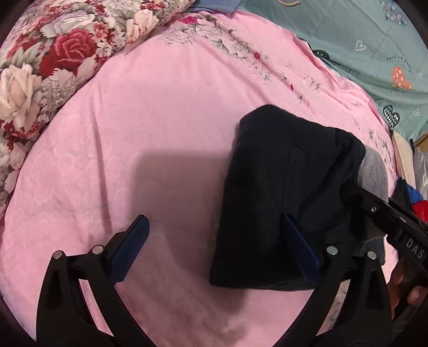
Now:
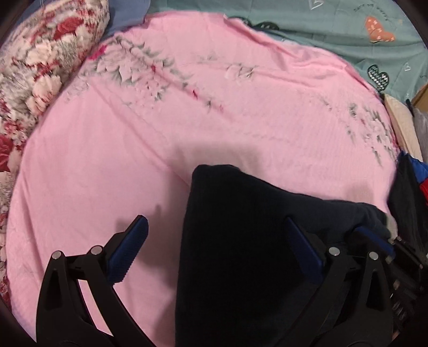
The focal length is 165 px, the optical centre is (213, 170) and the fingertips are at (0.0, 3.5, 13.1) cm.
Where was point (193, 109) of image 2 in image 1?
[291, 97]
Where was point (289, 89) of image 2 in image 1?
[338, 106]
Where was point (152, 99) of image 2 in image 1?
[261, 77]
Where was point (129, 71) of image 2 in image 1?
[232, 48]
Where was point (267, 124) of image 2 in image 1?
[330, 124]
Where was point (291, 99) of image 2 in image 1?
[339, 114]
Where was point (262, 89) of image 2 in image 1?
[324, 101]
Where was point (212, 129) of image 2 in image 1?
[305, 114]
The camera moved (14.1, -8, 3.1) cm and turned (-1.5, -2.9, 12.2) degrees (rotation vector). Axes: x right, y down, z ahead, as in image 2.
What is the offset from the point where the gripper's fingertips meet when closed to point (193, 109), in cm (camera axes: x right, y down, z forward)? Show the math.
Match in image 1: (291, 97)
Lens distortion: too large to triangulate
Depth by eye: about 19.8 cm
Right of the camera: about -2.6 cm
Down from the camera: about -7.7 cm
Offset = (right, down, depth) - fingertips = (-2.6, -7.7, 19.8) - (0.0, 3.5, 13.1) = (-2.6, -11.2, 6.7) cm
Between the fingers? no
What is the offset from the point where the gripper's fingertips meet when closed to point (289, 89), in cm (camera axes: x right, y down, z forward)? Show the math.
Match in image 1: (338, 106)
Lens distortion: too large to triangulate
Depth by eye: about 24.1 cm
Right of the camera: about 13.3 cm
Down from the camera: about -14.2 cm
Offset = (right, down, depth) - fingertips = (13.3, -14.2, 24.1) - (0.0, 3.5, 13.1) = (13.3, -17.7, 11.0) cm
Between the fingers? no
